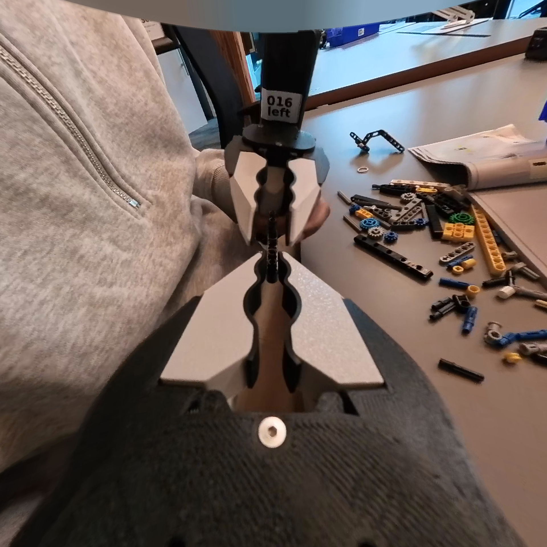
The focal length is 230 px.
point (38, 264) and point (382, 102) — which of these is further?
point (382, 102)

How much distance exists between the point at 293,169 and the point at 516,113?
1.555 feet

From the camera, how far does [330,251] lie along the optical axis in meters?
0.27

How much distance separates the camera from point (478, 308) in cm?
18.2

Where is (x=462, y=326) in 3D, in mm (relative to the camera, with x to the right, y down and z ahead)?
(145, 40, 176)

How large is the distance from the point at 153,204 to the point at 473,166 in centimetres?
33.6

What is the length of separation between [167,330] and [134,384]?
0.02 m

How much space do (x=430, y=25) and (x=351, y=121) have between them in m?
1.20

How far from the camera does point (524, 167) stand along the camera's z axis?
9.56 inches

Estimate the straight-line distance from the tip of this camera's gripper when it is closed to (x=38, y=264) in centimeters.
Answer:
12.2

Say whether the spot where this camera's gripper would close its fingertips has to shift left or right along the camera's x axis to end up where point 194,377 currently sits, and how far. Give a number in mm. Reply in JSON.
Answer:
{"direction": "left", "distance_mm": 22}

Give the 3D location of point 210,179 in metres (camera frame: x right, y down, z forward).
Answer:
(-0.089, -0.133, 0.325)

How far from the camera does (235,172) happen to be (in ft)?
0.59

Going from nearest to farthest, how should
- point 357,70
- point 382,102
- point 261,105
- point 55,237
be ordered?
point 55,237 < point 261,105 < point 382,102 < point 357,70

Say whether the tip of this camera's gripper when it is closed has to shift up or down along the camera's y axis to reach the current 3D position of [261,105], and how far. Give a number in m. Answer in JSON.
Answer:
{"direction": "up", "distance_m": 0.150}

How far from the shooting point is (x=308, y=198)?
0.17m

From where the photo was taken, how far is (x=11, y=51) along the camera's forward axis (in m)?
0.12

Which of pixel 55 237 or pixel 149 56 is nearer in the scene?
pixel 55 237

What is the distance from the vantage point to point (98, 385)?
0.398ft

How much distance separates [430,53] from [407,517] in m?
1.11

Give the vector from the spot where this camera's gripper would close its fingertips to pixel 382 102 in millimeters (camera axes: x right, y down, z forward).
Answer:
(282, -428, 441)

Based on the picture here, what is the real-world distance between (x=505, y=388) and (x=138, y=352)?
208mm

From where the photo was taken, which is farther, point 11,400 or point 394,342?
point 11,400

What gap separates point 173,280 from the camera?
0.18 m

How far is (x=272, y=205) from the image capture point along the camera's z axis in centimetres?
21.4

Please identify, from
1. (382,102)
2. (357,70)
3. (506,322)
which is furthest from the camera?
(357,70)

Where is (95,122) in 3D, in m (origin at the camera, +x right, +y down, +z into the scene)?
(-0.128, -0.109, 0.166)
